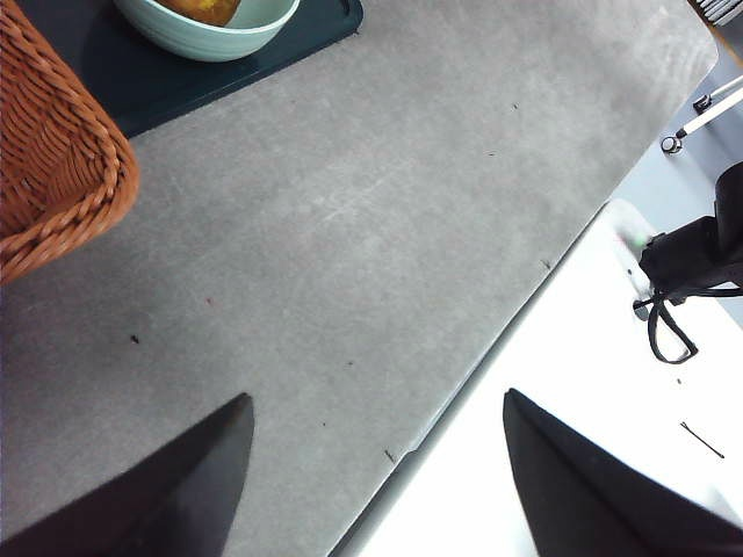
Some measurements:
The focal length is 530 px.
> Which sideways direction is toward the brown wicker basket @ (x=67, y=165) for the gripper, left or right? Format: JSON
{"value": "left"}
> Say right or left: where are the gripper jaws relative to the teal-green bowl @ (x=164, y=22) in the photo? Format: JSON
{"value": "right"}
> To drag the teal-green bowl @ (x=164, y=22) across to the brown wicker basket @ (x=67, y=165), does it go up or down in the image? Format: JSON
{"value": "down"}
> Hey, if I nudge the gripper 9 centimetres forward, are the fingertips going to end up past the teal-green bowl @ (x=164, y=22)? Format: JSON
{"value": false}
